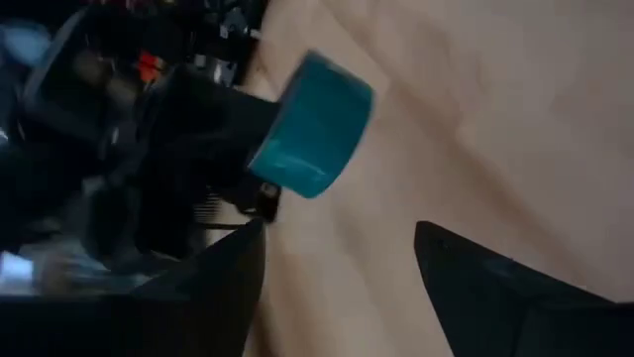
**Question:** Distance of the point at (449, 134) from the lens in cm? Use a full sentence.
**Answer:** The camera is separated from the point at (449, 134) by 22.9 cm.

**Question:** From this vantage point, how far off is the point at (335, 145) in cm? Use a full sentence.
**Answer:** The point at (335, 145) is at a depth of 14.7 cm.

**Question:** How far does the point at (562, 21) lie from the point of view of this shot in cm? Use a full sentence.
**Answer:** From where the picture was taken, the point at (562, 21) is about 17.8 cm away.

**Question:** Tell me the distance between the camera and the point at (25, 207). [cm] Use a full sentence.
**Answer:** The point at (25, 207) has a depth from the camera of 19.5 cm.

